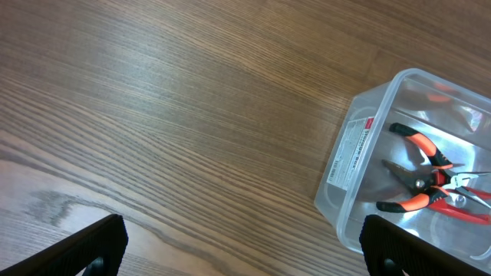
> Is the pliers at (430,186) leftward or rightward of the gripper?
right
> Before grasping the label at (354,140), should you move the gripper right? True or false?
True.
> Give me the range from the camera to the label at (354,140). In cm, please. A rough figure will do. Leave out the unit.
27
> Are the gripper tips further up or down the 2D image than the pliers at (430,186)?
Down.
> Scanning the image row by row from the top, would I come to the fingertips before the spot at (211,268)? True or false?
True.
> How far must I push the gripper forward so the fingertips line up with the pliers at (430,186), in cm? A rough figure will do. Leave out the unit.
19
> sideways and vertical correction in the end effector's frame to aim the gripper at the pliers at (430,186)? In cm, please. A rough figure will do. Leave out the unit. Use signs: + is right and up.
[24, -13]
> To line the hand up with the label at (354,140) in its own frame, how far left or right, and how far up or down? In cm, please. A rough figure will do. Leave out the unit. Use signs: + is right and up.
[12, -5]
